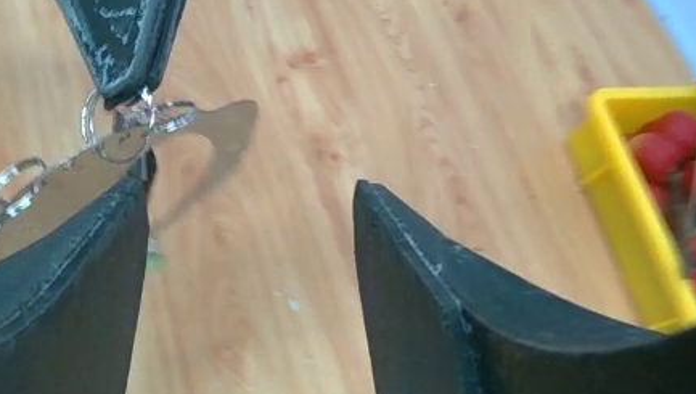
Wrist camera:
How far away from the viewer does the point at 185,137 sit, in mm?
approx. 507 mm
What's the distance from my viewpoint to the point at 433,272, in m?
approx. 0.097 m
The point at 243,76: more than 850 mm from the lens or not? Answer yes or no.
no
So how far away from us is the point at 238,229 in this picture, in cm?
approx. 49.4 cm
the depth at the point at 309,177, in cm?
approx. 53.2 cm
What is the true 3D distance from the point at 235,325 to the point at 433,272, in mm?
approx. 385 mm
